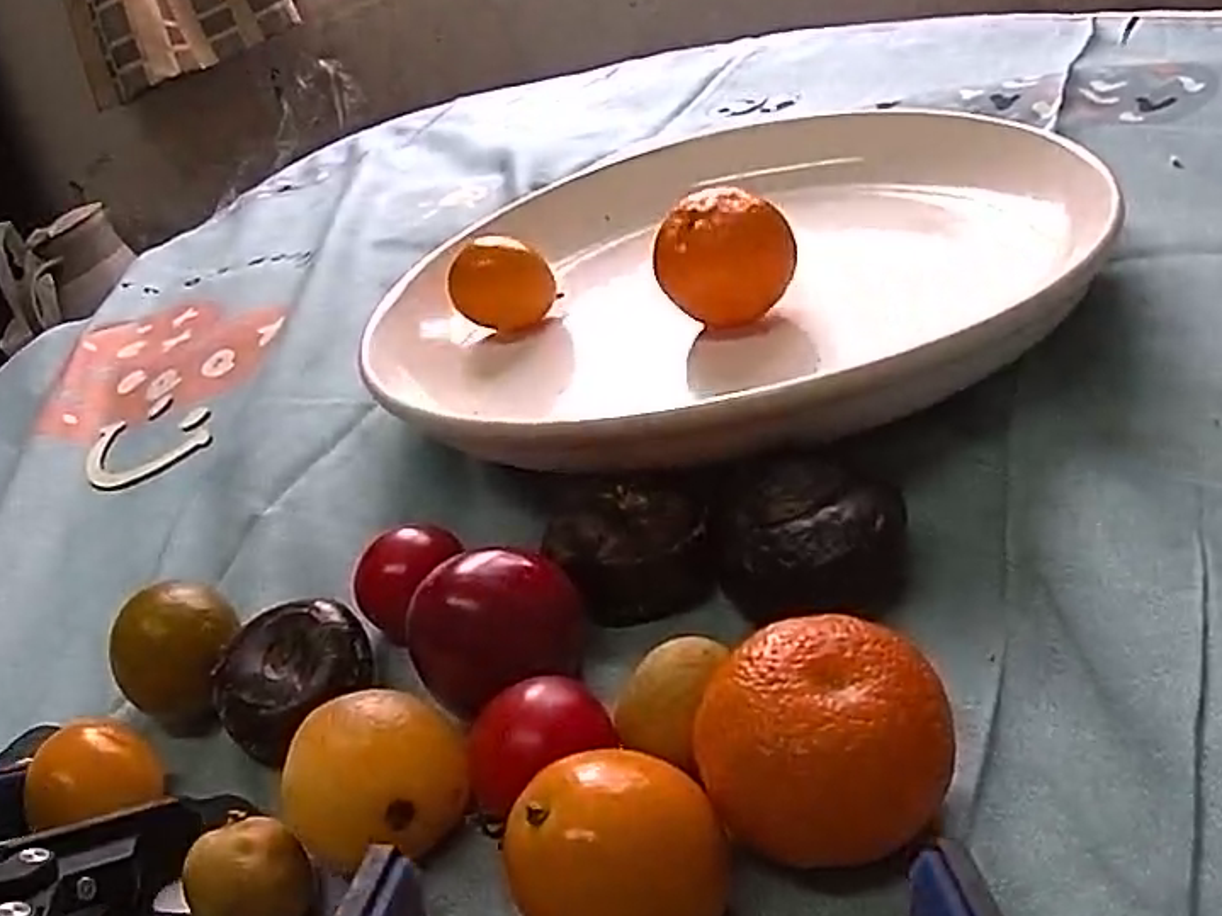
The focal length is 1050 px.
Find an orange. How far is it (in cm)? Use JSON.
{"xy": [825, 729], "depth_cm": 16.3}
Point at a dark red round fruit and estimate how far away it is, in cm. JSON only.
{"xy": [495, 616], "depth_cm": 21.5}
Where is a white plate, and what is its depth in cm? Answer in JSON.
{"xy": [947, 240], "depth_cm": 33.5}
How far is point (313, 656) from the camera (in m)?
0.24
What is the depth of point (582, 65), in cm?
113.0
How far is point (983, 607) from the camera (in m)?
0.21
